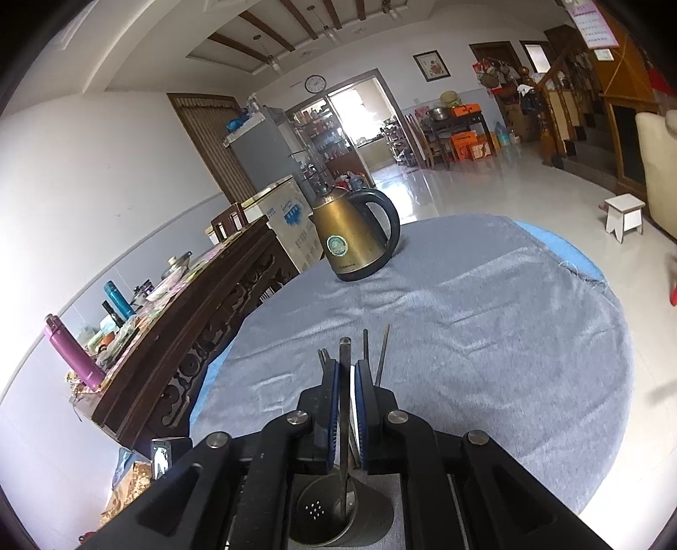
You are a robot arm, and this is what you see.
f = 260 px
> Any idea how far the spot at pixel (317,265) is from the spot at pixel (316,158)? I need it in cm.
~350.1 cm.
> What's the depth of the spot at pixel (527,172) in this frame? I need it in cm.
~212.7 cm.
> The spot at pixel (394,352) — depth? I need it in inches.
~15.4 in.
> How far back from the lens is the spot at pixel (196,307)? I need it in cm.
~62.8 cm.
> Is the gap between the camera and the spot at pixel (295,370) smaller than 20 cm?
No.
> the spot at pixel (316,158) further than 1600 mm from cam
Yes.
